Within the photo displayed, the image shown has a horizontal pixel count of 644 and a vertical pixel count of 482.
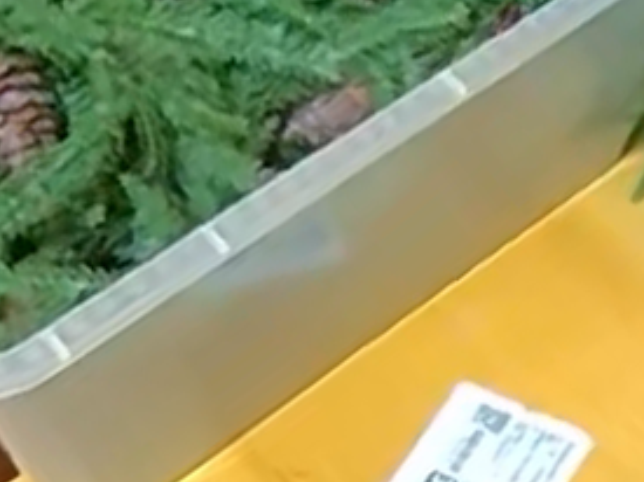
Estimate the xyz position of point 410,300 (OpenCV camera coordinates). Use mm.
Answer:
(31, 21, 510)

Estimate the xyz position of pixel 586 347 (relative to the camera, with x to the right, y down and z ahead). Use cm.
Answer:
(8.9, 3.6, 49.2)

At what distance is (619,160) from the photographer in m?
0.540

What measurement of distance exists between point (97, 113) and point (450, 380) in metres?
0.157

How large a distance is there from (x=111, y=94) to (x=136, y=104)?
0.53 inches

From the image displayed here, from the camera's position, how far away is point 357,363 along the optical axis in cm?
49.2

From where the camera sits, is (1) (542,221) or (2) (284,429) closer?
(2) (284,429)

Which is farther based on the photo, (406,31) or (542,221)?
(542,221)

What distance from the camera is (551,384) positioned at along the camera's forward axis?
0.482 metres

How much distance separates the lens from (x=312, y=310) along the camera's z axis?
1.614 ft

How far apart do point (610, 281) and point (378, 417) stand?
0.329 ft

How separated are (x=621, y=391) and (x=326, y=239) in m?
0.109

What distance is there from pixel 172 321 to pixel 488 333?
107 mm

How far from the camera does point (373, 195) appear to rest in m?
0.480

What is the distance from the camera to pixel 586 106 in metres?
0.495

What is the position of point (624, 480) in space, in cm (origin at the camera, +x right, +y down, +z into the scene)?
(9.4, 7.5, 45.2)

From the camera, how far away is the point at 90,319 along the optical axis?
33.8 cm

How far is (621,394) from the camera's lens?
477mm

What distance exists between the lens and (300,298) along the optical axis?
490 millimetres

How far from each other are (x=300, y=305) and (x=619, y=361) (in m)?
0.108
